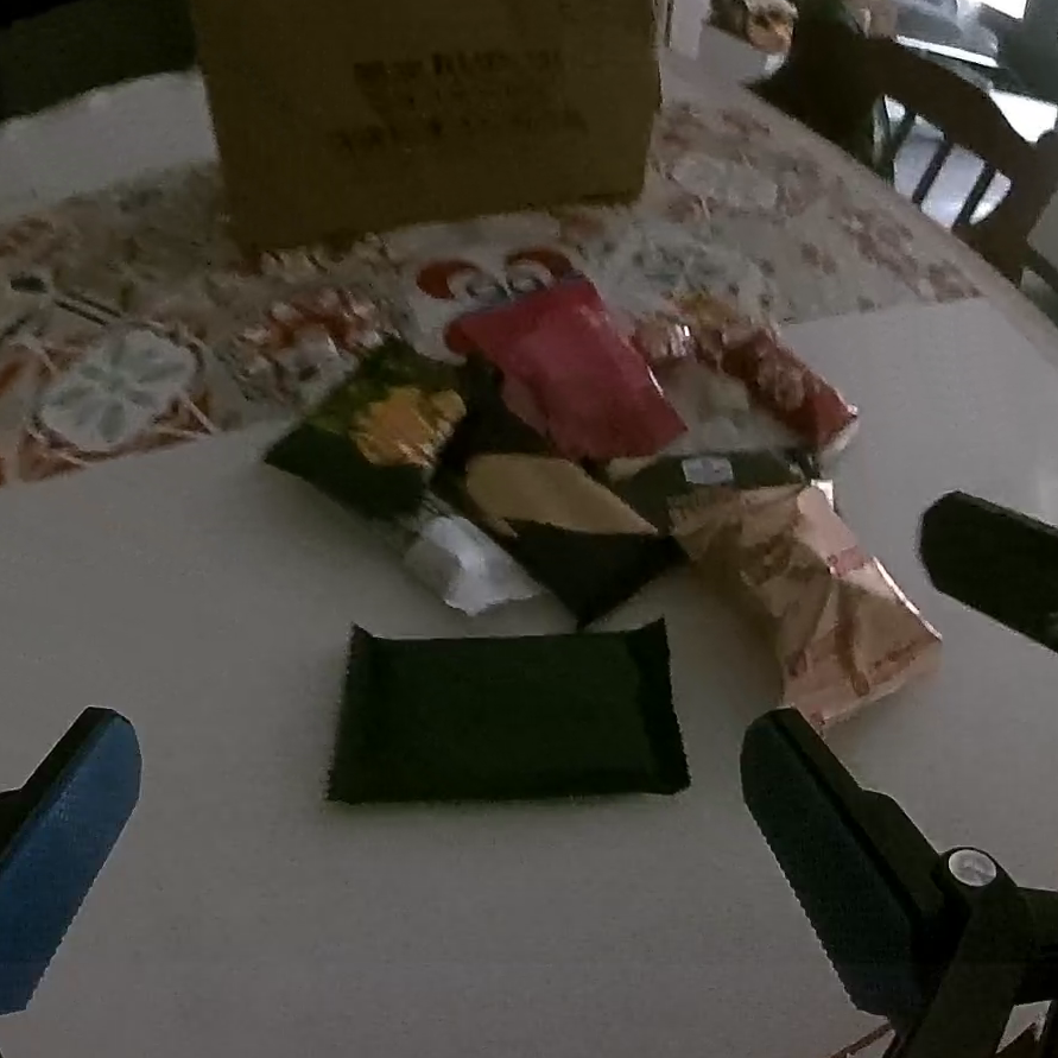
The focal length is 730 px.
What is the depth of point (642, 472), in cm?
23.4
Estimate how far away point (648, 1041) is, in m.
0.14
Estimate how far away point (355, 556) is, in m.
0.23
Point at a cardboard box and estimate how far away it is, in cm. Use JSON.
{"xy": [432, 71], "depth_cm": 29.7}
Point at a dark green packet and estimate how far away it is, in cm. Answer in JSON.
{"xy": [445, 720], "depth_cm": 18.7}
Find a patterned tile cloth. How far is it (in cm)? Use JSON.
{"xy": [89, 329], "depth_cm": 32.4}
